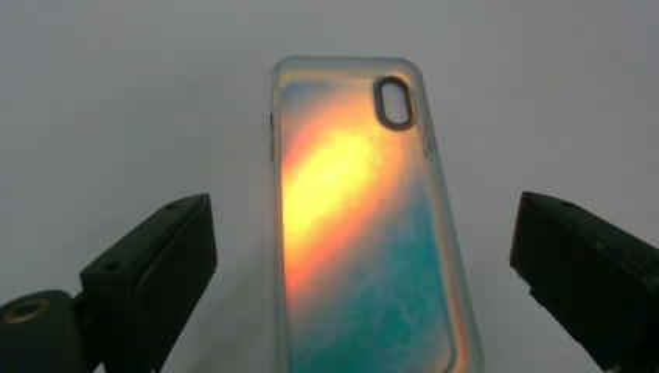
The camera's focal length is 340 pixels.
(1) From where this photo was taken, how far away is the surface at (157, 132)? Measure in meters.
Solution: 0.151 meters
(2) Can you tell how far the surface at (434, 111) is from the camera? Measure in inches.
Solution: 6.9 inches
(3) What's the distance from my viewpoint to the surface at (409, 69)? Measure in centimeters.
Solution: 18.3 centimeters
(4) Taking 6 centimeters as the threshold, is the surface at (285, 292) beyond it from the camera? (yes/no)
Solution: Yes
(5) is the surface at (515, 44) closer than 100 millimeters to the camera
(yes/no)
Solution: No
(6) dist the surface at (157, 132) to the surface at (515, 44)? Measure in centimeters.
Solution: 20.5 centimeters
